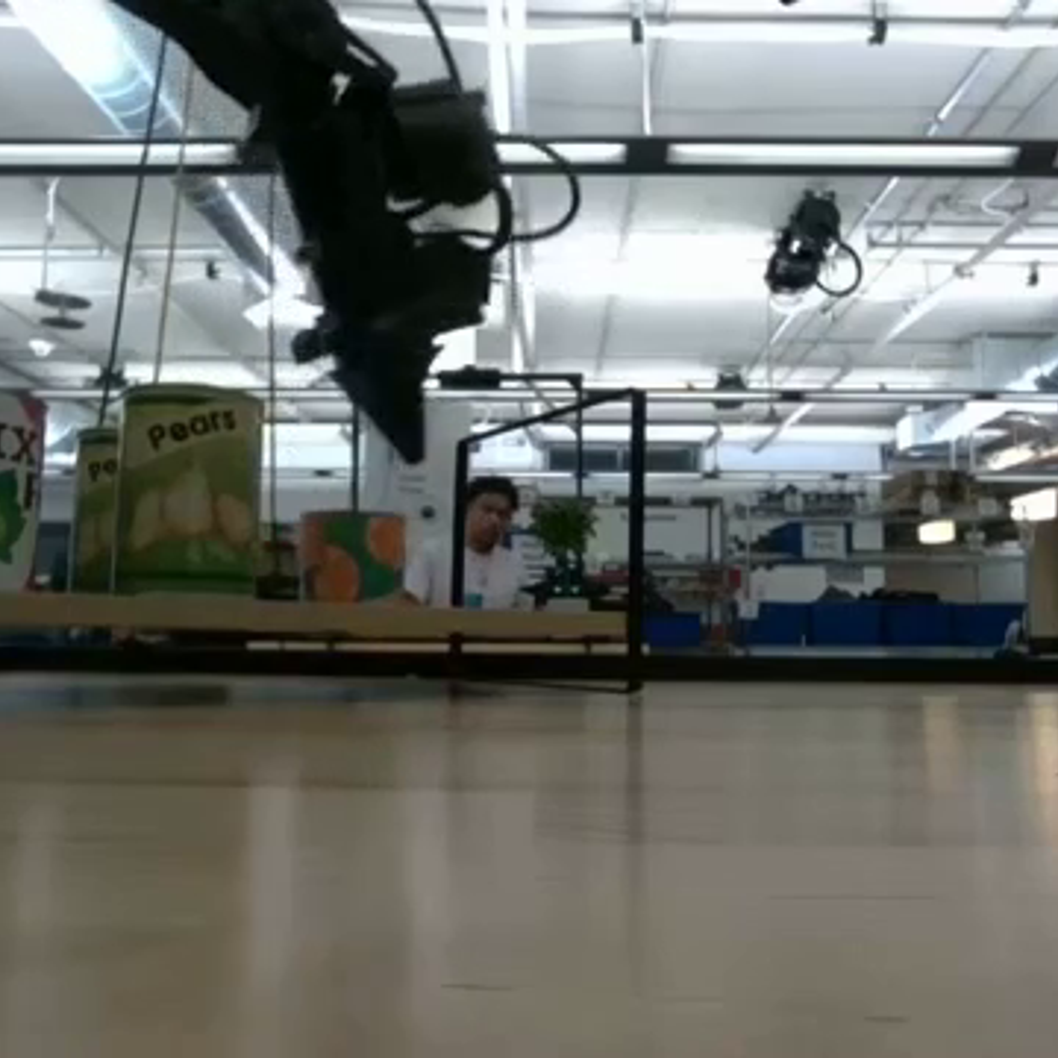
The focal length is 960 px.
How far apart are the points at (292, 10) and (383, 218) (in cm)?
11.9
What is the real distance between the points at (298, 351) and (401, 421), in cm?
10.1
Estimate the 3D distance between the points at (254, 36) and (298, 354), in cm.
19.4
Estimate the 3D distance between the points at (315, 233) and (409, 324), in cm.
10.2
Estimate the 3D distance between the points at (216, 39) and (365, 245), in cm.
13.4
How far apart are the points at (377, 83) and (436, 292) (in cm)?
14.1
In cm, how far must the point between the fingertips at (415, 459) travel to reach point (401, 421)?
3.1
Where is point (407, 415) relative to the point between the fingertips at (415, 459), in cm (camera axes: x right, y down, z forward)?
-0.3, -2.6, -2.0
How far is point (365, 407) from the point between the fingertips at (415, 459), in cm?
4.6
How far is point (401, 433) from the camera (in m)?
0.604
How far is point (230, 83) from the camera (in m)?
0.562
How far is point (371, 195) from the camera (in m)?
0.563
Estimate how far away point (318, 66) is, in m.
0.548
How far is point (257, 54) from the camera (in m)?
0.529
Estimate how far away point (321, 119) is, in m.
0.546
